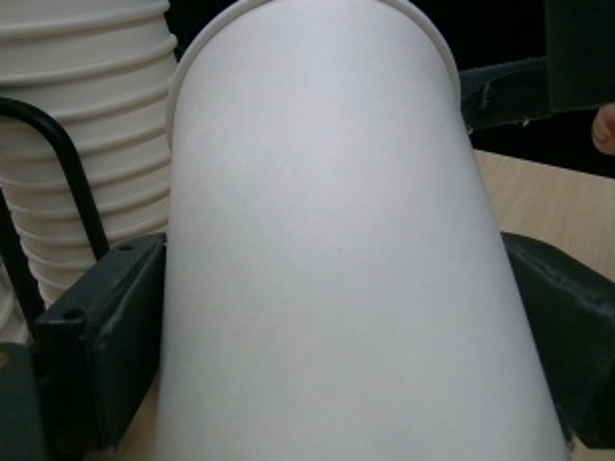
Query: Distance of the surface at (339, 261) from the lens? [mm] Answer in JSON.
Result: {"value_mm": 64}
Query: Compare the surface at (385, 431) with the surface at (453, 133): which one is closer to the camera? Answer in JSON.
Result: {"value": "surface at (385, 431)"}
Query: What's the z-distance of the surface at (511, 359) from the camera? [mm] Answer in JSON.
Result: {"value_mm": 65}
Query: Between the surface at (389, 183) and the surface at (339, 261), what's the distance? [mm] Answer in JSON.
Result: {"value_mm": 16}
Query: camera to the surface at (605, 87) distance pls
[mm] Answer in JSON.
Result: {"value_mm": 78}
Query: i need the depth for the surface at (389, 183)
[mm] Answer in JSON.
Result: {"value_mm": 70}
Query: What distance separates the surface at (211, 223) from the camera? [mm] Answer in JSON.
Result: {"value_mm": 74}
